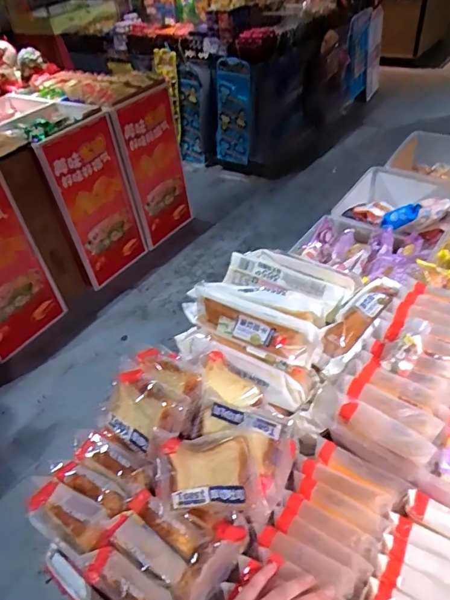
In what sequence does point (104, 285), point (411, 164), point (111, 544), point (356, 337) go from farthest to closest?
point (104, 285) > point (411, 164) > point (356, 337) > point (111, 544)

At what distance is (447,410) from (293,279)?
1.086 feet

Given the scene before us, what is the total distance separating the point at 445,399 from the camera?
56.3 centimetres

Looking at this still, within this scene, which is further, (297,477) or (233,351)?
(233,351)

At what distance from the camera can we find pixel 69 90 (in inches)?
69.14

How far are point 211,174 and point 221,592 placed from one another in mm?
2302

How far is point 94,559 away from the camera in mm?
519

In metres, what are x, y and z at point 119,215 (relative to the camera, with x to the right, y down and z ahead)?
(-0.467, -0.373, 1.901)

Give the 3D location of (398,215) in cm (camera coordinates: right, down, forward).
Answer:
(38.8, -18.8, 95.9)

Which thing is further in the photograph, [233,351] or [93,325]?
[93,325]

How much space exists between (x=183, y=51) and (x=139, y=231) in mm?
1166

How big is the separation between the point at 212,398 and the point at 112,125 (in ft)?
4.861

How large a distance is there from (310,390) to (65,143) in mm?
1308

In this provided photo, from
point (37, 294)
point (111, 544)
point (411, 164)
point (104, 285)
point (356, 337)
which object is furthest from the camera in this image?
point (104, 285)

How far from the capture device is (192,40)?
2386 mm

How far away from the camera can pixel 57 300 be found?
186.2 centimetres

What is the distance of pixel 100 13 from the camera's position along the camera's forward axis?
2292 mm

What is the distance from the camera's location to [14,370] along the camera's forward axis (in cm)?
179.5

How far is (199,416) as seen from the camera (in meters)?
0.589

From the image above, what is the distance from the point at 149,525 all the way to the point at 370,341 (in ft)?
1.325

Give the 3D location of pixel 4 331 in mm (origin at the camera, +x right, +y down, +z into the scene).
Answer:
(-850, 120, 1652)

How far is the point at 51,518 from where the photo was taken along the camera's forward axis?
0.570 metres
